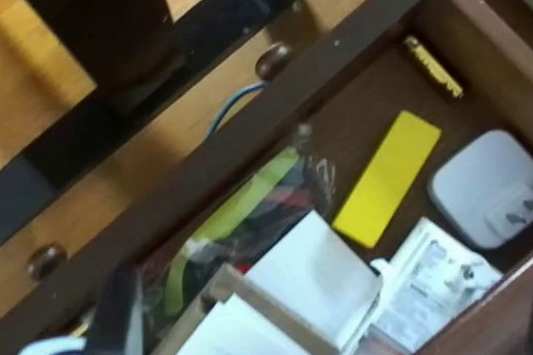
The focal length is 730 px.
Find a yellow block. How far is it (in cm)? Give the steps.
Pixel: (388, 178)
Edges: (351, 239), (422, 119)
Apparent span = √((422 - 351)² + (239 - 119)²) = 139 px
Real span ≈ 8.7 cm
Depth = focal length · real span / apparent span = 730 · 8.7 / 139 = 45.7 cm
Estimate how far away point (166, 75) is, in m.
0.897
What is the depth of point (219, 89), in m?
1.025
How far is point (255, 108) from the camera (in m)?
0.390
